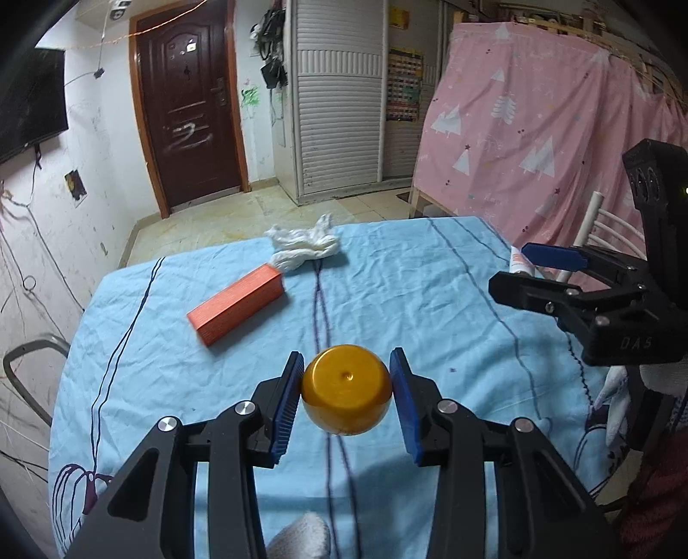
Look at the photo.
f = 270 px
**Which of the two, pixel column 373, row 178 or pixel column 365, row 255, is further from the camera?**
Pixel column 373, row 178 lies farther out.

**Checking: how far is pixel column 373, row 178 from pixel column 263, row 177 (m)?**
~1.061 metres

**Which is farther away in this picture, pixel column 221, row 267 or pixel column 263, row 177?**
Pixel column 263, row 177 sits farther back.

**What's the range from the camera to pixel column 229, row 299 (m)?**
Depth: 0.208 metres.

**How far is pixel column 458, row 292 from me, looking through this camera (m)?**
I'd say 0.253 metres.

